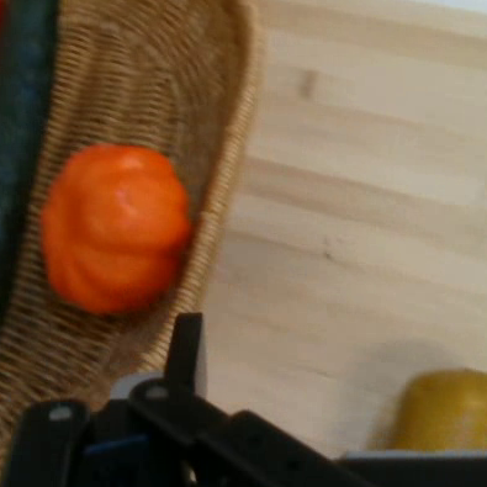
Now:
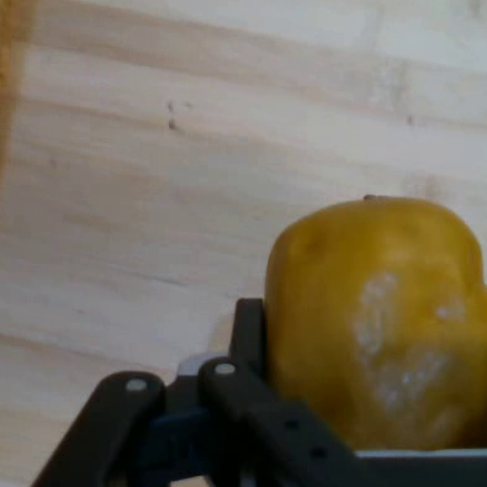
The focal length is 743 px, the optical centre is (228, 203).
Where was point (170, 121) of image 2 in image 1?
[327, 252]
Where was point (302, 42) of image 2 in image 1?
[429, 200]
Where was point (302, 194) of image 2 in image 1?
[428, 316]
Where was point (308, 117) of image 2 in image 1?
[433, 257]
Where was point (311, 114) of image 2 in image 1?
[435, 255]
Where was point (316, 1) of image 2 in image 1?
[440, 169]
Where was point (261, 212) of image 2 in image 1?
[396, 328]
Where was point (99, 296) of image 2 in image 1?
[272, 381]
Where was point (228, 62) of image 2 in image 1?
[372, 211]
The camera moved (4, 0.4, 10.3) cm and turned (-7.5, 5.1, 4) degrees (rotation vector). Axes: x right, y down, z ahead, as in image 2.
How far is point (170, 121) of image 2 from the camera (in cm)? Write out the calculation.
In image 1: (327, 252)
Lens distortion: small
Corrected for the turn = (327, 252) rotated by (7.5, -5.1, -4) degrees = (260, 150)
Parallax in x = 260 - 170 = 90 px
Pixels from centre = 260 - 228 = 32 px
Depth = (focal length * move right - pixels from centre * move ahead) / parallax = (743 * 4 - 32 * 10.3) / 90 = (2972 - 329.6) / 90 = 2642.4 / 90 = 29.4 cm
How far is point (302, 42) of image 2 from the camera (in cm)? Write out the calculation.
In image 1: (429, 200)
Lens distortion: small
Corrected for the turn = (429, 200) rotated by (7.5, -5.1, -4) degrees = (357, 92)
Parallax in x = 357 - 302 = 55 px
Pixels from centre = 357 - 228 = 129 px
Depth = (focal length * move right - pixels from centre * move ahead) / parallax = (743 * 4 - 129 * 10.3) / 55 = (2972 - 1328.7) / 55 = 1643.3 / 55 = 29.9 cm
